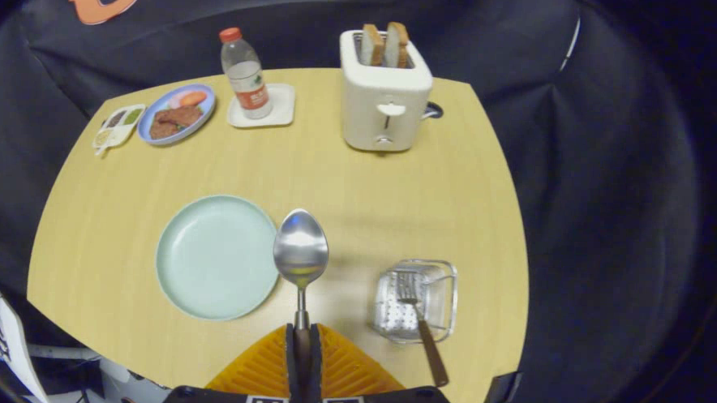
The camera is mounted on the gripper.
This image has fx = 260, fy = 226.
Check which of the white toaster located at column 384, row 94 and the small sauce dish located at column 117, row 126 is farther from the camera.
The small sauce dish, by depth.
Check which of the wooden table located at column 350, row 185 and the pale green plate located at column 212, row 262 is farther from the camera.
The wooden table, by depth.
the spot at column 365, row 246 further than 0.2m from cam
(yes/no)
yes
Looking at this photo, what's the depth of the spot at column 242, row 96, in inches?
Close to 16.0in.
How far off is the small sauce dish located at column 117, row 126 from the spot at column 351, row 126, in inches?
Estimated: 24.1in.
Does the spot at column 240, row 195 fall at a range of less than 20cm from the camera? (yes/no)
no
